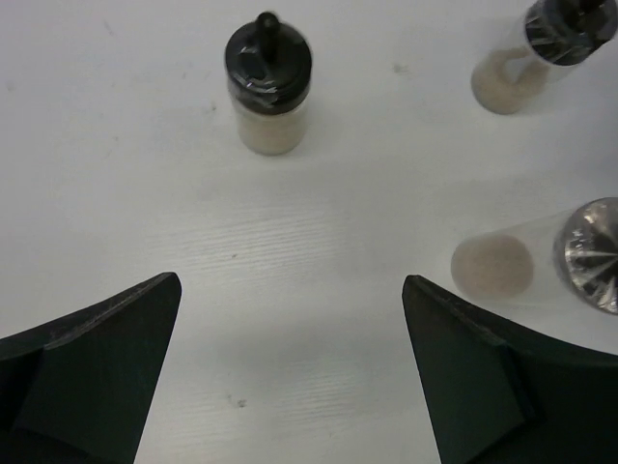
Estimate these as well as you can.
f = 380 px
**How much distance separates the camera from the spot at x=149, y=434? Measure in cm. Return JSON.**
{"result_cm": 31.7}

**Compute the depth of the spot at x=266, y=158 in camera coordinates. Measure in cm. Return JSON.**
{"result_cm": 35.9}

**How far from the camera would you say the spot at x=360, y=276 is? Measure in cm. Return JSON.**
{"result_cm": 34.8}

**For this image, determine the depth of the spot at x=305, y=344. Measure in cm. Return JSON.**
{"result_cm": 33.6}

